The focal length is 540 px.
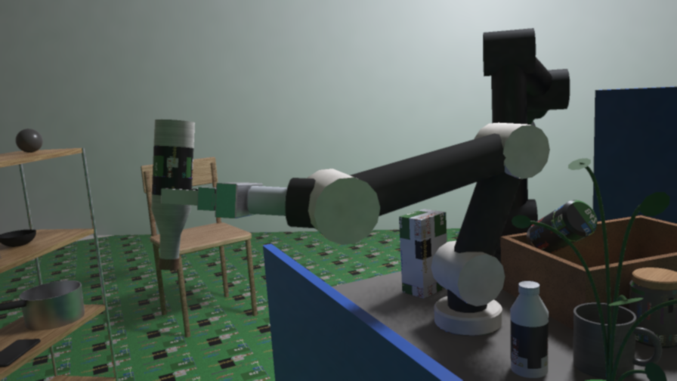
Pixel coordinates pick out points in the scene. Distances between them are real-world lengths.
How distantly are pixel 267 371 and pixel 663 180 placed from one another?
1686 millimetres

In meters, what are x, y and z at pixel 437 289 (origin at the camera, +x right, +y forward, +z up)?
(0.222, 1.201, -0.222)

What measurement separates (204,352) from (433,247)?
1.732 meters

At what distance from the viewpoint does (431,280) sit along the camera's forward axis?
1.183 meters

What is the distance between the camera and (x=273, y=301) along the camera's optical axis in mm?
1182

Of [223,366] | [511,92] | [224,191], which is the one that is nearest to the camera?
[224,191]

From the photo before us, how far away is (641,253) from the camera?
127.4 cm

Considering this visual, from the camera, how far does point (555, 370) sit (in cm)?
84.6

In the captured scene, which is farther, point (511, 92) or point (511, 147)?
point (511, 92)

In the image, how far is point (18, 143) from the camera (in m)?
1.569

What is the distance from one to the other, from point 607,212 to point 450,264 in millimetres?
847

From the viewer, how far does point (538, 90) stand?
1.365 m

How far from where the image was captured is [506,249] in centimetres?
115.9

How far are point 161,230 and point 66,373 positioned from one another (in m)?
2.021

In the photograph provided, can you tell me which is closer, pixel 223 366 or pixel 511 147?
pixel 511 147

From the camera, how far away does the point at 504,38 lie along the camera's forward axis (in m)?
1.261

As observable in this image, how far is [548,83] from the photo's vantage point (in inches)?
53.79

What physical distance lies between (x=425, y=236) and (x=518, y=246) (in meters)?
0.193

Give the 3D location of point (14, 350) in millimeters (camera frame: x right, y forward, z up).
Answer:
(-870, 1445, -429)

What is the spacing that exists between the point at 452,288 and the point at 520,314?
178 millimetres

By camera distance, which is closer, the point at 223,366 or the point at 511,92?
the point at 511,92

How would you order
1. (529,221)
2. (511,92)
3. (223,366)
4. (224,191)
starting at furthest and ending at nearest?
1. (223,366)
2. (511,92)
3. (224,191)
4. (529,221)

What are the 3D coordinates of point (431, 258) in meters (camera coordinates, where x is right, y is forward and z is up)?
(0.204, 1.176, -0.148)
